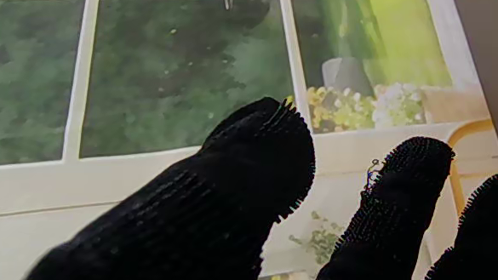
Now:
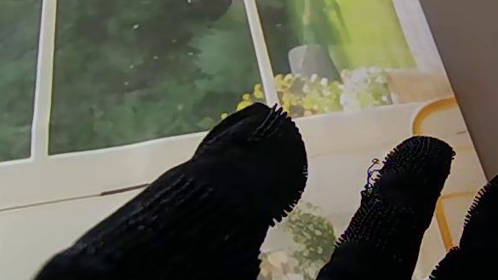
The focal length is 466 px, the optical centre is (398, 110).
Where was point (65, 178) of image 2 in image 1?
[93, 182]
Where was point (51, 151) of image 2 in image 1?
[82, 154]
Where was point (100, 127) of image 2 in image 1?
[131, 132]
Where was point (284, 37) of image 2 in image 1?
[319, 49]
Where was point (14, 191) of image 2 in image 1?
[44, 191]
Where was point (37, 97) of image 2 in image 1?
[73, 98]
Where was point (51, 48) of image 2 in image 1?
[90, 50]
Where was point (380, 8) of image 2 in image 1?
[419, 23]
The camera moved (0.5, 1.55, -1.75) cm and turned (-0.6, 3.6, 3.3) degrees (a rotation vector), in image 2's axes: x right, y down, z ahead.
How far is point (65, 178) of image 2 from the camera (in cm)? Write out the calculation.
In image 1: (93, 182)
Lens distortion: small
With the camera's turn undone = (93, 182) rotated by (0.6, -3.6, -3.3) degrees = (55, 199)
Parallax in y = 199 - 178 = 21 px
Pixels from centre = 199 - 110 = 89 px
Depth = (focal length * move down - pixels from centre * move ahead) / parallax = (466 * 1.55 - 89 * (-1.75)) / 21 = (722.3 - (-155.75)) / 21 = 878.05 / 21 = 41.8 cm
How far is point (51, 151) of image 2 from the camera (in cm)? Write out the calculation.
In image 1: (82, 154)
Lens distortion: small
With the camera's turn undone = (82, 154) rotated by (0.6, -3.6, -3.3) degrees = (41, 171)
Parallax in y = 171 - 151 = 20 px
Pixels from centre = 171 - 110 = 61 px
Depth = (focal length * move down - pixels from centre * move ahead) / parallax = (466 * 1.55 - 61 * (-1.75)) / 20 = (722.3 - (-106.75)) / 20 = 829.05 / 20 = 41.5 cm
